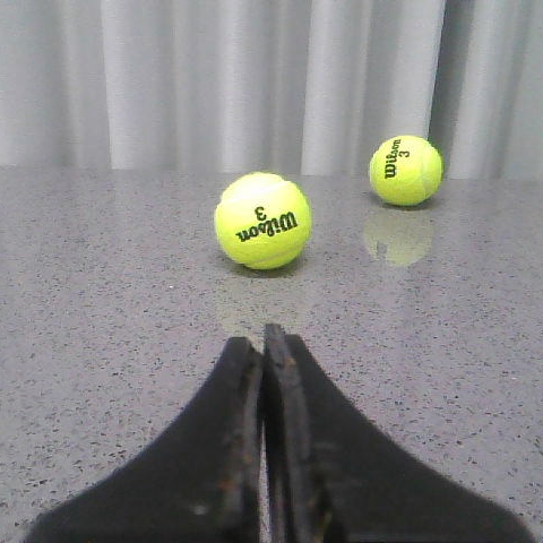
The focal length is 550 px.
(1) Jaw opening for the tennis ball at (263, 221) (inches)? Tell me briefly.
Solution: 2.6 inches or so.
